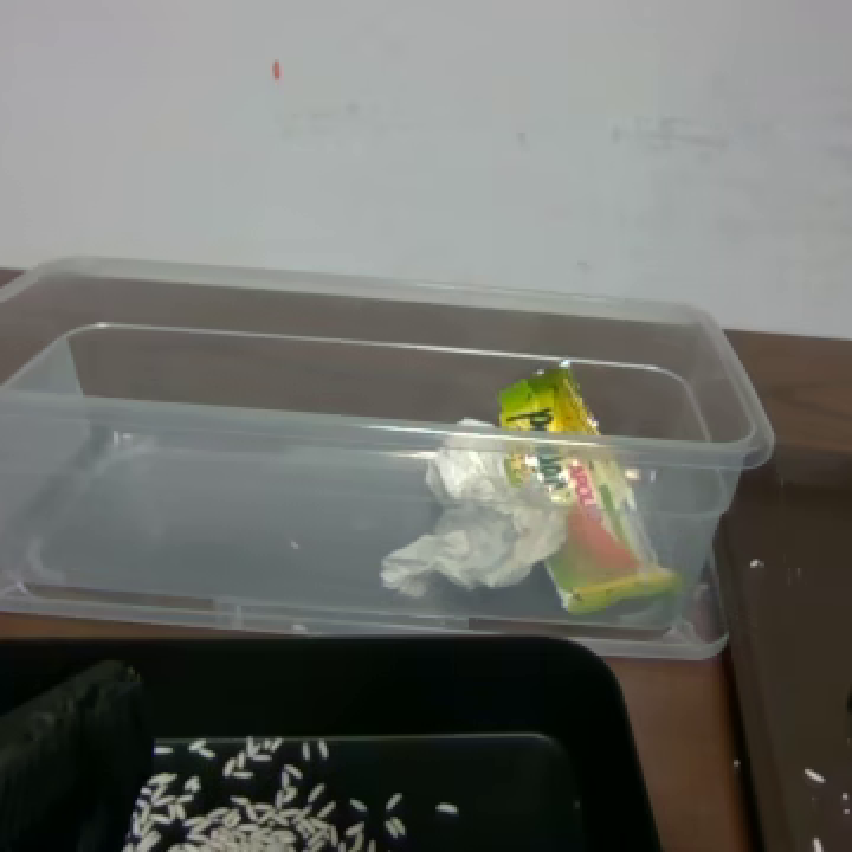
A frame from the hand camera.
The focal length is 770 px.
Q: How far must you still advance to be level with the snack wrapper? Round it.
A: approx. 18 centimetres
Q: Should the hand be moved left or right to match up with the snack wrapper?
A: right
